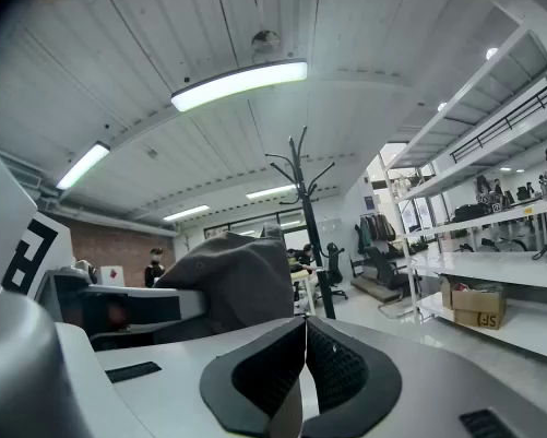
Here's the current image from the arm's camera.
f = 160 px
Between the spot at pixel (181, 287) and the spot at pixel (199, 107), how much farther out is the latter, in metres?

~1.33 meters

Judging from the image, how far is the spot at pixel (249, 205) from the spot at pixel (364, 224), in metres?

~3.42 meters

depth of the spot at pixel (424, 118)
(in metres)

~3.20 meters

Where along the depth axis is the spot at pixel (402, 312), counting from the camera, in metres?

~1.45 meters

Taking depth into account, what's the distance between the spot at pixel (424, 118) and the spot at pixel (181, 287), in metres?

~6.11 meters

